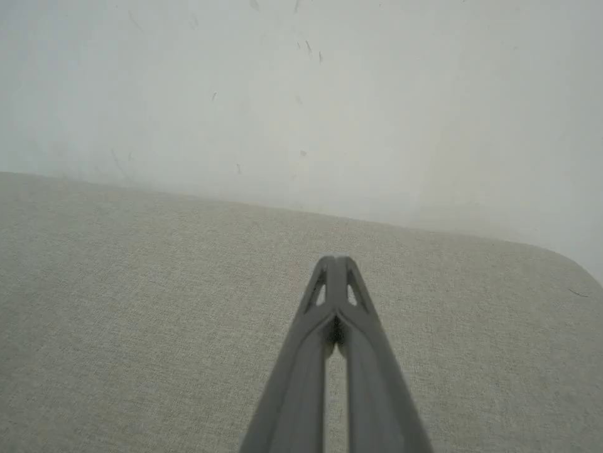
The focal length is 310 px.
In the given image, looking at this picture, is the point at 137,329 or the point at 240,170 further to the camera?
the point at 240,170

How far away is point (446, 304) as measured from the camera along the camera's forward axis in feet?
0.981

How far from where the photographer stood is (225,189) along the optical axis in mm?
637

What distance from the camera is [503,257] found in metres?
0.380

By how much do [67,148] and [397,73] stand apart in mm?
674

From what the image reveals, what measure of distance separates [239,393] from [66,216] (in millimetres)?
346

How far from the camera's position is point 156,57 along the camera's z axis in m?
0.524

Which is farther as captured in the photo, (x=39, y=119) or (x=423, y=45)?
(x=39, y=119)

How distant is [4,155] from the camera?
2.446 ft

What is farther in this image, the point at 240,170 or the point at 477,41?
the point at 240,170

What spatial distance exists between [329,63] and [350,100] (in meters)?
0.062

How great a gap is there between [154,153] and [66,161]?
22.8 centimetres

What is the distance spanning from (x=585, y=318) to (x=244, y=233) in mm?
399

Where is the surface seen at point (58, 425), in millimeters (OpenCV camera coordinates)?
(-157, 128, 209)

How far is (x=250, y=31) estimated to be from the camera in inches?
18.22

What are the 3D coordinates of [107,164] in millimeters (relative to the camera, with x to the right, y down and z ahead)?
(-400, -128, 681)

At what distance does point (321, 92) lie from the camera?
1.583 ft

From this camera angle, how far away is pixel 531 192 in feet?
1.568

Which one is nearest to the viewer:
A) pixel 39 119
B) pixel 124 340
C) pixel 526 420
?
pixel 526 420

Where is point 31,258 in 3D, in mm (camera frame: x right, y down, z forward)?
(-277, 33, 341)

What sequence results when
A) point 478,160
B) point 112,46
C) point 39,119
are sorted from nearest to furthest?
point 478,160 → point 112,46 → point 39,119

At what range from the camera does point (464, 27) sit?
15.09 inches

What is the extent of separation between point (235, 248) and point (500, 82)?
1.396 ft
